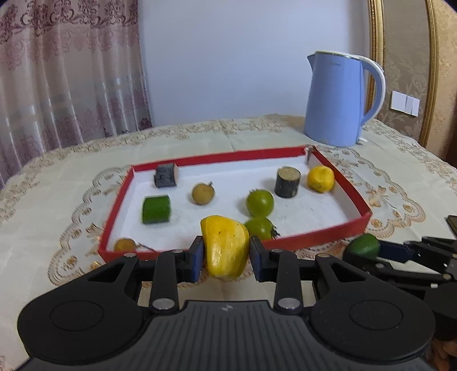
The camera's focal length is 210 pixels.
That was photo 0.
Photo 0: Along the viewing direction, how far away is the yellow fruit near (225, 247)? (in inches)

Looks like 5.3 in.

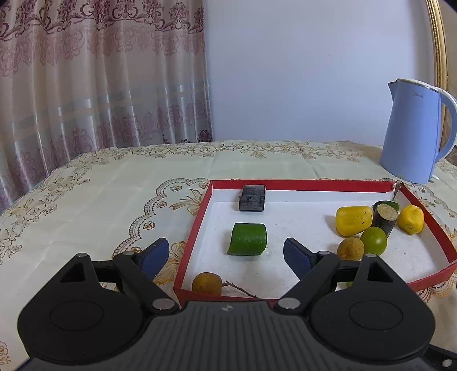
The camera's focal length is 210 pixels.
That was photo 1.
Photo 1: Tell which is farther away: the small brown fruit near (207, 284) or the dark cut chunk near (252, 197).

That would be the dark cut chunk.

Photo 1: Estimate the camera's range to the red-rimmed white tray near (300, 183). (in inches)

It's about 11.9 in away.

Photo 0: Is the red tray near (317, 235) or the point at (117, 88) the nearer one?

Closer: the red tray near (317, 235)

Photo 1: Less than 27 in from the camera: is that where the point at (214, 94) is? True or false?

False

